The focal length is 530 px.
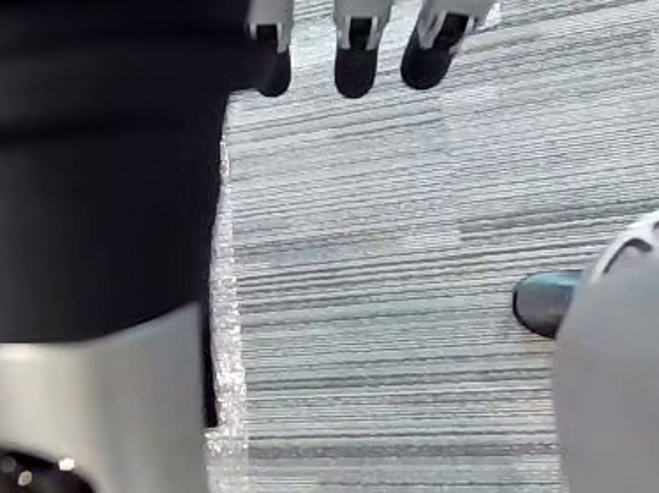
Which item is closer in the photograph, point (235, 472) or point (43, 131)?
point (43, 131)

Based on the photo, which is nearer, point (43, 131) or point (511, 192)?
point (43, 131)

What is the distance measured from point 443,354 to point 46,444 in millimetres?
578

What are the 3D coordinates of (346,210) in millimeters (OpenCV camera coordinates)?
(18, -44, 644)

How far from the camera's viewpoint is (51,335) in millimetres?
49

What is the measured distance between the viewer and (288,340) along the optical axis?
25.08 inches

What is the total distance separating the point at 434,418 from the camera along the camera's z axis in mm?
597

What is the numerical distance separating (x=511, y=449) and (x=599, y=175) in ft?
0.981

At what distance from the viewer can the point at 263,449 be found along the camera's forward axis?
24.67 inches

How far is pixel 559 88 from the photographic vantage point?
61.4 cm

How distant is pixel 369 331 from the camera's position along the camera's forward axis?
0.620 m

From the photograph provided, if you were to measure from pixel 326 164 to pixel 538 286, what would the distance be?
0.270m

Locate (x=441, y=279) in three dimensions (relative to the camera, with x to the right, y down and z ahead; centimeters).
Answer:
(12.1, 3.5, 61.2)

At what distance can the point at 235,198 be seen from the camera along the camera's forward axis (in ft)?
2.227

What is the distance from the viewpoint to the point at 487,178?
0.617 metres

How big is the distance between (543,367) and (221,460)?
371mm

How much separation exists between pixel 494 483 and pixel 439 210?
0.286 meters

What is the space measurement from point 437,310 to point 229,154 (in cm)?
32.4

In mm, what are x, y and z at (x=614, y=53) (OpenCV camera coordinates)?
(309, -213, 609)

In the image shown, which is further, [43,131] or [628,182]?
[628,182]

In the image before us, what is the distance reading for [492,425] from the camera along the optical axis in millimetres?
586
